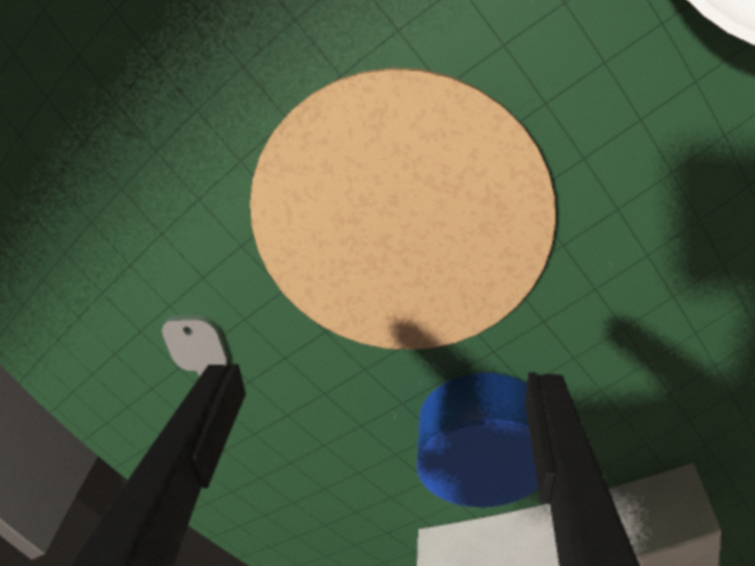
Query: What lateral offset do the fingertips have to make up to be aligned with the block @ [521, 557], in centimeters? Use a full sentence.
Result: Measured left/right from the fingertips, the block @ [521, 557] sits 4.4 cm to the right.
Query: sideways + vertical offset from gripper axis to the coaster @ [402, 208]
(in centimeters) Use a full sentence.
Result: Depth aside, aligning with the coaster @ [402, 208] needs a move of 0.0 cm to the right and 1.2 cm up.
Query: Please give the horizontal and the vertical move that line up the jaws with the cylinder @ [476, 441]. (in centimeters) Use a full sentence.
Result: For the TCP to aim directly at the cylinder @ [476, 441], the required in-plane correction is 2.3 cm to the right and 6.5 cm down.
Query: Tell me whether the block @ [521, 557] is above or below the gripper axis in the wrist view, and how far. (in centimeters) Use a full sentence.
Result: The gripper's vertical error to the block @ [521, 557], expressed in its own frame, is 14.1 cm down.
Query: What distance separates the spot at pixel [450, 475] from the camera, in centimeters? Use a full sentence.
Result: The spot at pixel [450, 475] has a depth from the camera of 19.2 cm.
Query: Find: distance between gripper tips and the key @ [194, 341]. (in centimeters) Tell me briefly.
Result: Distance from the fingertips to the key @ [194, 341]: 11.4 cm.
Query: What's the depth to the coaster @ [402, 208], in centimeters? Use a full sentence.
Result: Seen from the camera, the coaster @ [402, 208] lies at a depth of 17.4 cm.
